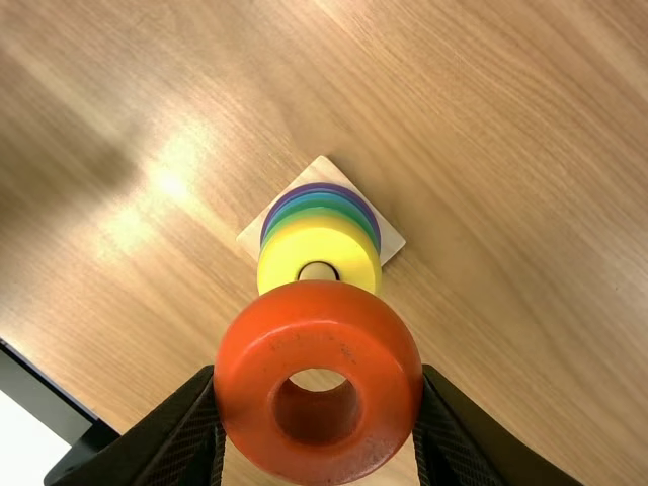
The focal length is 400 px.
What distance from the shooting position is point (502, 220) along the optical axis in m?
0.285

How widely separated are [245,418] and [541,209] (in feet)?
0.914

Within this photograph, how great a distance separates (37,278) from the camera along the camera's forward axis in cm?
29.4

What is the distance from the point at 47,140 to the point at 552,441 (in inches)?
17.70

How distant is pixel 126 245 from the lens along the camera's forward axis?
0.289 metres

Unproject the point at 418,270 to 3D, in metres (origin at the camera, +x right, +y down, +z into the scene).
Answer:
(0.075, 0.019, 0.291)

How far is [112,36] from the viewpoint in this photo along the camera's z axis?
10.53 inches

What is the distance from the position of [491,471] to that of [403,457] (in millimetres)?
289

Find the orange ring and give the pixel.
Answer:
(319, 450)

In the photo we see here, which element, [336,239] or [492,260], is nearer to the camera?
[336,239]

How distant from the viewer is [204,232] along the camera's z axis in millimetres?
288

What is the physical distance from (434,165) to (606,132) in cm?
12.4

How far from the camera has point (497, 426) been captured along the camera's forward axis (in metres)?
0.062

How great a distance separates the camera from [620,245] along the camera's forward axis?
0.943 ft

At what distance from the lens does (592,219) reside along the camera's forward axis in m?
0.285

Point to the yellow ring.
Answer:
[305,242]

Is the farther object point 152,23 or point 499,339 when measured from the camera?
point 499,339

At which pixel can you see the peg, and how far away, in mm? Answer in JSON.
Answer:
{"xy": [319, 271], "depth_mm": 154}

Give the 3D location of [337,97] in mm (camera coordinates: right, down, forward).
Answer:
(14, -102, 273)
